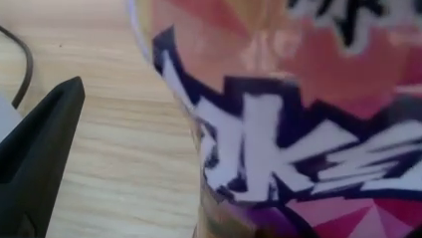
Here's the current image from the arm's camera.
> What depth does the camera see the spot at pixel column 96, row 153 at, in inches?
The spot at pixel column 96, row 153 sits about 7.0 inches away.
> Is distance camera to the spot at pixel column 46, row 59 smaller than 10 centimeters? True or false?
False.
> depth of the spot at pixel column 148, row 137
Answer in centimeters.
It's 18.0 centimeters away.
